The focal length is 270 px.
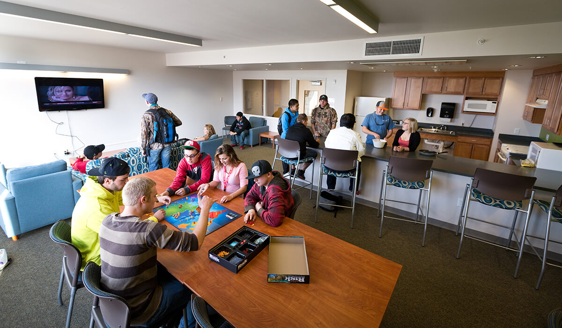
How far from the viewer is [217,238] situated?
73.0 inches

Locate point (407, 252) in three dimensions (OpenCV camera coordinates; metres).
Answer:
(1.46, 1.02, 3.06)

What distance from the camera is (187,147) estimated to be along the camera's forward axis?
2.89 meters

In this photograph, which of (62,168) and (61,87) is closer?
(62,168)

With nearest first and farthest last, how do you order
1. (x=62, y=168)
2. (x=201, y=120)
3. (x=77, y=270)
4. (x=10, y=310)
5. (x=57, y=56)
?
(x=77, y=270), (x=10, y=310), (x=62, y=168), (x=57, y=56), (x=201, y=120)

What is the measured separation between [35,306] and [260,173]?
225 centimetres

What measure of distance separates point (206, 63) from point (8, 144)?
4259mm

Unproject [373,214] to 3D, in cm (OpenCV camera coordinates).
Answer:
(136, 75, 393)

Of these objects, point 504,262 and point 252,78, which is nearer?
point 504,262

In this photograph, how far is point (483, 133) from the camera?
6.18m

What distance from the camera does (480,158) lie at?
19.7ft

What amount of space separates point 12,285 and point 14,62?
15.4ft

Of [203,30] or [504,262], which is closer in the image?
[504,262]

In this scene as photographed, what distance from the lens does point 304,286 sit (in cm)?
144

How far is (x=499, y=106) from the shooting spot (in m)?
5.78

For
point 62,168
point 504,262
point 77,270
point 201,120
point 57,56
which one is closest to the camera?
point 77,270

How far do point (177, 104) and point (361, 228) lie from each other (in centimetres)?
653

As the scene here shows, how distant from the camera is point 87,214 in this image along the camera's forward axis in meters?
1.73

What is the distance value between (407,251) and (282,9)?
3011mm

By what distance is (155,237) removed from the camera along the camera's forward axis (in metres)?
1.44

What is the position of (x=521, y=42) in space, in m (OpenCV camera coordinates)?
(2.85, -1.44, 3.14)

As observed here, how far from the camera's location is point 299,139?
397cm

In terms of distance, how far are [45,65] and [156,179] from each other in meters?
4.42
